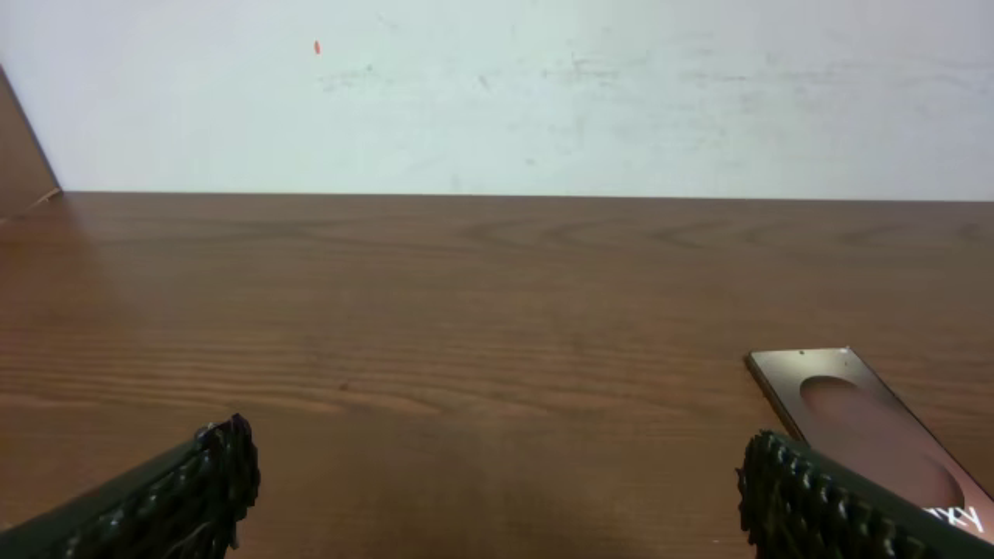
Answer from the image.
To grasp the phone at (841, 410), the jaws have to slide right.
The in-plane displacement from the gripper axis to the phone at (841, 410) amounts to 0.214 m right and 0.140 m down.
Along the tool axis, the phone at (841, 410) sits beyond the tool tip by 0.176 m.
